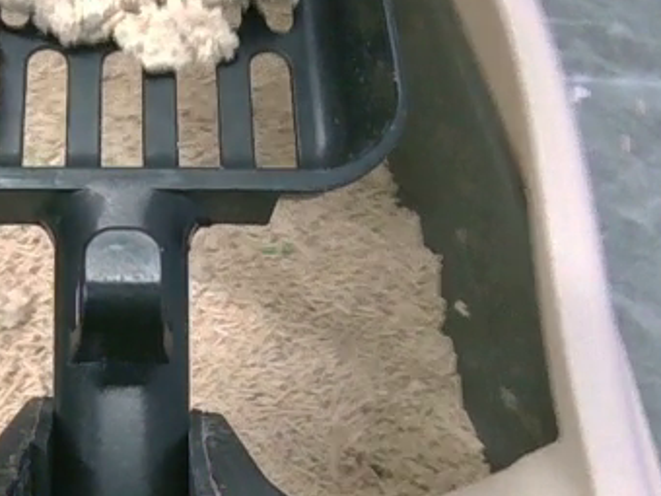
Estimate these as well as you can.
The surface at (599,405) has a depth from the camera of 9.9 inches.
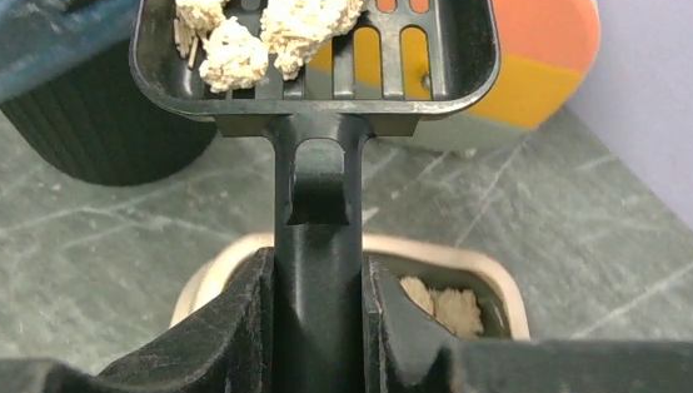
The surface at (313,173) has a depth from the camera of 4.8 inches.
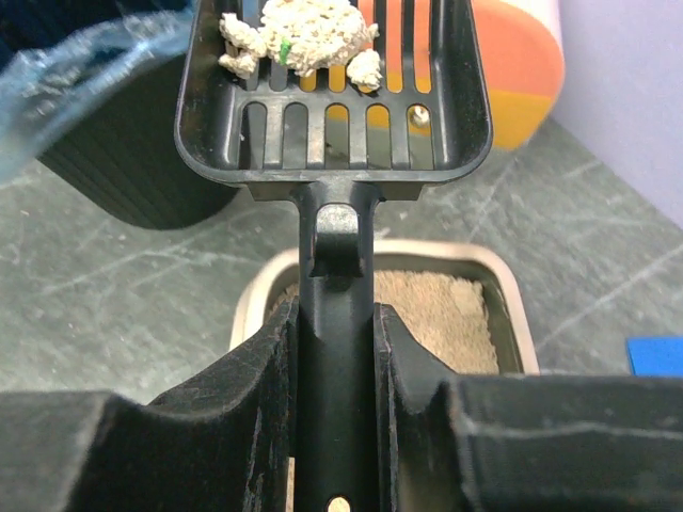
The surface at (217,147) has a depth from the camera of 6.5 inches.
